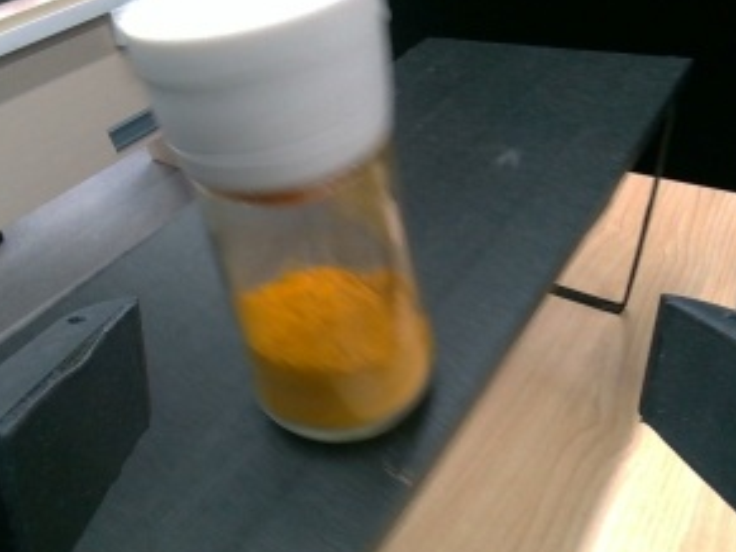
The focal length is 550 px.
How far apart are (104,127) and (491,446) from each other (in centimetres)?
137.8

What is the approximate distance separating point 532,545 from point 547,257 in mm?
198

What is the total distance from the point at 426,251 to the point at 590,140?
0.12 meters

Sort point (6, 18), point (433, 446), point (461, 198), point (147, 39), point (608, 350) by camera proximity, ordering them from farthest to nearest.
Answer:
point (6, 18) > point (608, 350) > point (461, 198) > point (433, 446) > point (147, 39)

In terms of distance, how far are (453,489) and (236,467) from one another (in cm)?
22.9

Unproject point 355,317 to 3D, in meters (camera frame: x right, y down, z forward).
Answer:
(-0.004, 0.012, 0.154)

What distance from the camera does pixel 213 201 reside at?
0.479 feet

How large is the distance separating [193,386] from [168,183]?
207.0 centimetres

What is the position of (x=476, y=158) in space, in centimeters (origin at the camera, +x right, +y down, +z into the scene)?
(5.7, -6.3, 29.8)

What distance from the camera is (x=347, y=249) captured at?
0.15 metres

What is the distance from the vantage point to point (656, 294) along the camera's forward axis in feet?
1.54

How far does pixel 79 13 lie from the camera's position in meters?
1.24

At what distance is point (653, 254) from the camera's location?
0.51 metres

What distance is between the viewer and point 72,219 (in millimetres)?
2010

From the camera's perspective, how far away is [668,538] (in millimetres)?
328

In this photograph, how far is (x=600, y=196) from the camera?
0.26 metres

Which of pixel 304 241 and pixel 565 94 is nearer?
pixel 304 241

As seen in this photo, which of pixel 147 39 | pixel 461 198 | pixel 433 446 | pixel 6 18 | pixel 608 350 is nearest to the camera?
pixel 147 39

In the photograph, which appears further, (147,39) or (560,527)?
(560,527)

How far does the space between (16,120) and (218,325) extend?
1327 millimetres

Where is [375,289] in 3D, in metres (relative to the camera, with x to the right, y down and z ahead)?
(0.002, 0.004, 0.156)

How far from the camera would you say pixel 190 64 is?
12.1 centimetres

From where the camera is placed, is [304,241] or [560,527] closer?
[304,241]
